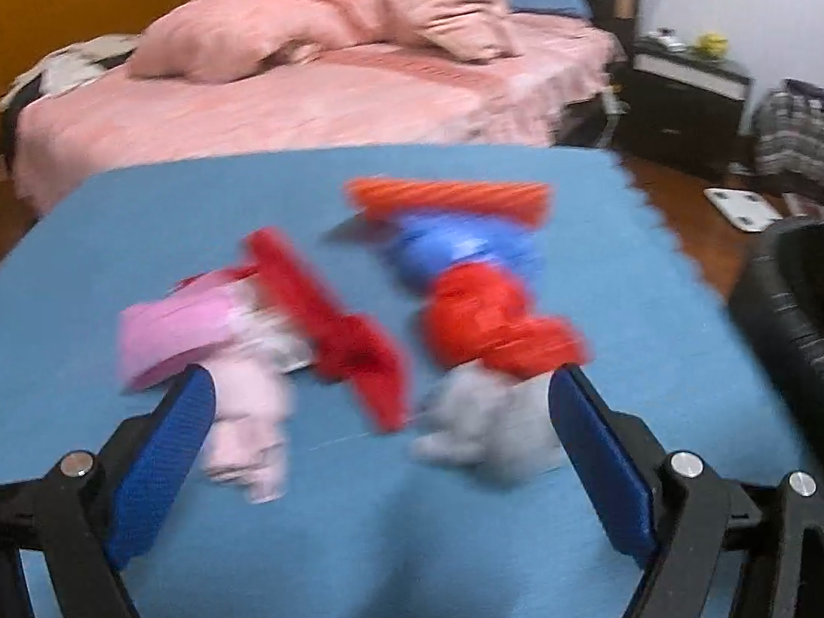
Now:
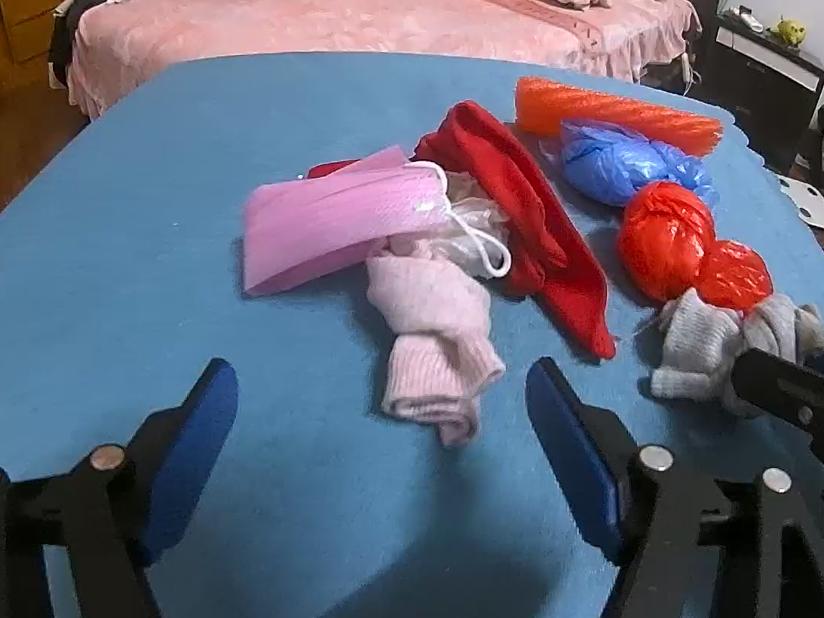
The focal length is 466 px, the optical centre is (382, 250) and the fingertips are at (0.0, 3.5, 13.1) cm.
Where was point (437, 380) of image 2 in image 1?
[231, 455]
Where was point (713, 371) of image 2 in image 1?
[478, 438]
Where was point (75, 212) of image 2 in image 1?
[3, 327]
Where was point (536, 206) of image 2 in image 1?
[317, 312]
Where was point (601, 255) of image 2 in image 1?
[412, 335]
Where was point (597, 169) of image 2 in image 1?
[421, 253]
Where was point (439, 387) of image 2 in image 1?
[232, 460]
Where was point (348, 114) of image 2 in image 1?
[225, 218]
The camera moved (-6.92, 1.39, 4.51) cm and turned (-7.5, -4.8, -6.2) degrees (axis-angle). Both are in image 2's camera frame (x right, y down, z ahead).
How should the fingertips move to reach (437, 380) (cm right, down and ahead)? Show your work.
Same point in image 1: (231, 455)
Lens distortion: too large to triangulate
Depth by eye ~ 13.8 cm
Right of the camera ~ 1.7 cm
Down from the camera ~ 4.0 cm
Offset = (right, down, depth) - fingertips = (1.7, 4.0, 13.8) - (0.0, 3.5, 13.1) = (1.7, 0.5, 0.7) cm
Would closing now pinch that exact spot? maybe
